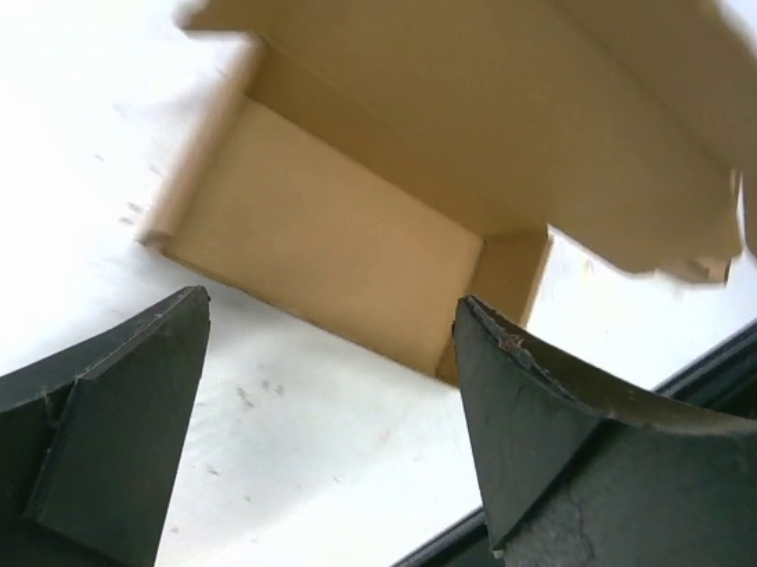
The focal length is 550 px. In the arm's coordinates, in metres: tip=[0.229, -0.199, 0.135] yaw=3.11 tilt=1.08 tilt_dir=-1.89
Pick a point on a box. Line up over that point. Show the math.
Box: at (364, 194)
Going straight down, the gripper lands at: (220, 303)
Offset right in the image ≈ 0.075 m
Offset up in the image ≈ 0.059 m
Image right, in the arm's axes = (cos(yaw), sin(yaw)) = (cos(3.11), sin(3.11)) = (-1.000, 0.032)
Image up, in the arm's axes = (-sin(yaw), cos(yaw)) = (-0.032, -1.000)
Move = offset right * image right + offset up * image up = 0.075 * (-1.000, 0.032) + 0.059 * (-0.032, -1.000) = (-0.077, -0.057) m
Goal = tip + move = (0.229, -0.199) + (-0.077, -0.057) = (0.152, -0.256) m
Length of the move = sqrt((-0.077)^2 + (-0.057)^2) = 0.096 m
Lined up before the move (within 0.02 m)? 0.096 >= 0.02, so no
